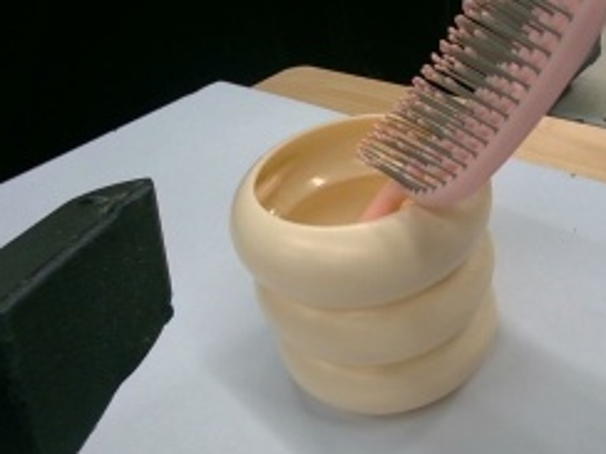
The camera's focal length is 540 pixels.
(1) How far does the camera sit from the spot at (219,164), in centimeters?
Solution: Roughly 45.4 cm
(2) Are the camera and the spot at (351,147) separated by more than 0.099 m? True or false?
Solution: True
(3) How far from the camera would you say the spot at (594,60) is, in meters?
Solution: Roughly 1.823 m
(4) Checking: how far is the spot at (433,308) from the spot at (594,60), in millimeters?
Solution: Roughly 2027 mm
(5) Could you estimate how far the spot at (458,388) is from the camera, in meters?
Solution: Roughly 0.232 m
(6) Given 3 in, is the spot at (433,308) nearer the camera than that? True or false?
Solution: False
